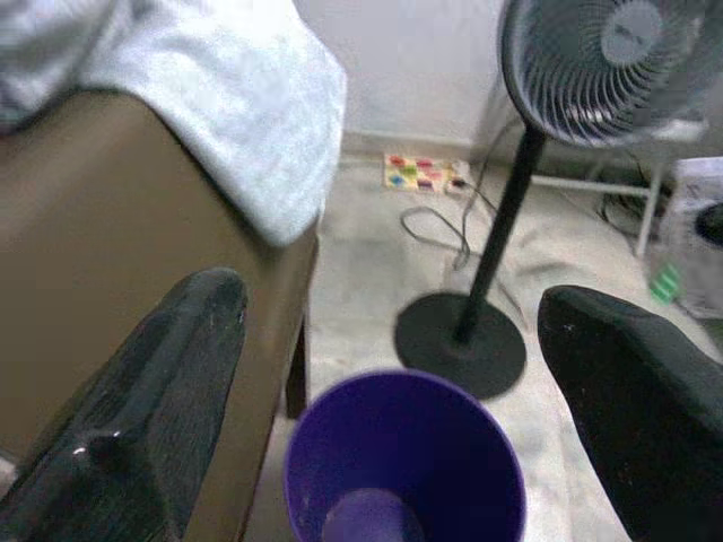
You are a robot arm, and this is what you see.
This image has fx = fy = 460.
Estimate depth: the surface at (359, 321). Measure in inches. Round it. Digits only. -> 41
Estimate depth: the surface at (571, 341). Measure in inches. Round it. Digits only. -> 3
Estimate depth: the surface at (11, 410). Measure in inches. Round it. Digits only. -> 5
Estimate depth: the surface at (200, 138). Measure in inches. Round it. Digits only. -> 8
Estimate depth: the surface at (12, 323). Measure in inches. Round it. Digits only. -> 5
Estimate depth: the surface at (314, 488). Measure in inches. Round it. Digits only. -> 25
